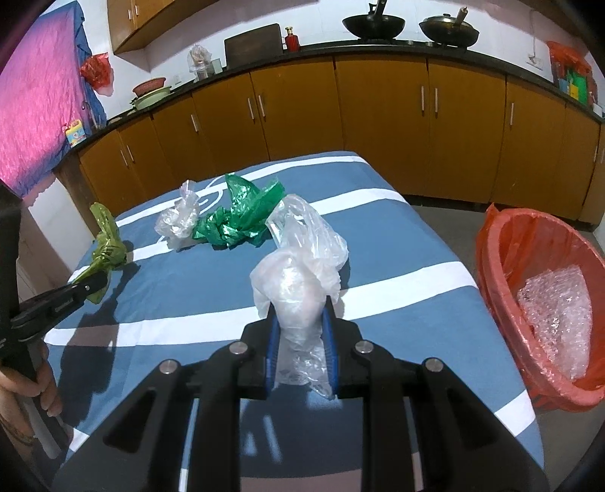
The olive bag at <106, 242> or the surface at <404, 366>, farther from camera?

The olive bag at <106, 242>

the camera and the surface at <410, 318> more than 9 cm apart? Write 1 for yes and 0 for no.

1

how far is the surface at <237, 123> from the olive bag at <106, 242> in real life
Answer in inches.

About 39.5 in

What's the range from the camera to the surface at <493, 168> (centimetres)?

About 75.2 cm

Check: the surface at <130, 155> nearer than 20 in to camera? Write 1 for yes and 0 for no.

0

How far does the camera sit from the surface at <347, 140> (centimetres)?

About 93.4 cm

